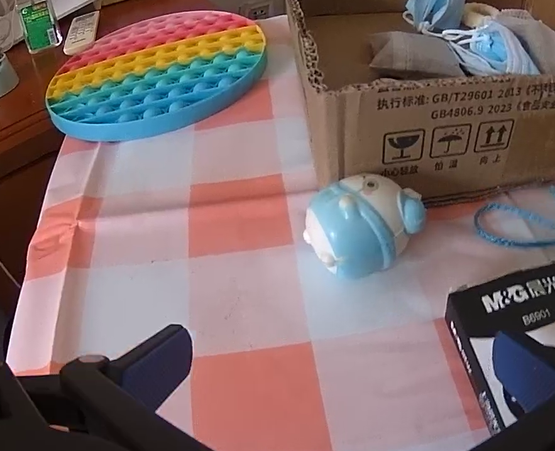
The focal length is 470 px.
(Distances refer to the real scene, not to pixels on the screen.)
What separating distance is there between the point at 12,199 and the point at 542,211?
556 mm

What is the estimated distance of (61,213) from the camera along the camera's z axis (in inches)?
10.65

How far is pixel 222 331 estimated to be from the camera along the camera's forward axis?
0.691 ft

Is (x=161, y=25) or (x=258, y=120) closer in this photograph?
(x=258, y=120)

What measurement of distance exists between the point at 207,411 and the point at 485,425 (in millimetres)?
115

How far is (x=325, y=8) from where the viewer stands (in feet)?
1.301

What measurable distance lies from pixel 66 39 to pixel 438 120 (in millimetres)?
554

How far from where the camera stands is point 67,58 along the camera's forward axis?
1.834 ft

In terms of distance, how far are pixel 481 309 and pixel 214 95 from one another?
0.230 meters

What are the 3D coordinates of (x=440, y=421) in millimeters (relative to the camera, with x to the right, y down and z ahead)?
(64, 80, 169)

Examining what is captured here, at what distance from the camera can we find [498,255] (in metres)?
0.219

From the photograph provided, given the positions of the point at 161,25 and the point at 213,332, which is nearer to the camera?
the point at 213,332

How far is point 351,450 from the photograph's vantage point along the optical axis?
6.60 inches

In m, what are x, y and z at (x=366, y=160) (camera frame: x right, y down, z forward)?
(0.042, -0.031, 0.218)

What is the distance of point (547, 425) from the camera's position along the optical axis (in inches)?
2.47

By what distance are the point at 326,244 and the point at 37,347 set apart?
15.4 centimetres

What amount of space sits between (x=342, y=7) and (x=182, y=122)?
0.644 feet

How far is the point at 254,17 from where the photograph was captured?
997 millimetres

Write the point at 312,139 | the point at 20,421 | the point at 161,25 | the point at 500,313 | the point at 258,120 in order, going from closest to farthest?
the point at 20,421
the point at 500,313
the point at 312,139
the point at 258,120
the point at 161,25

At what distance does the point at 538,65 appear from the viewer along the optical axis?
269 millimetres

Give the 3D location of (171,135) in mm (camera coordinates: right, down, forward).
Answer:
(-74, -62, 317)

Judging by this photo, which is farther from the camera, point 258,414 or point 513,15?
point 513,15

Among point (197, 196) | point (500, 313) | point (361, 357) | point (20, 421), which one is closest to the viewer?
point (20, 421)
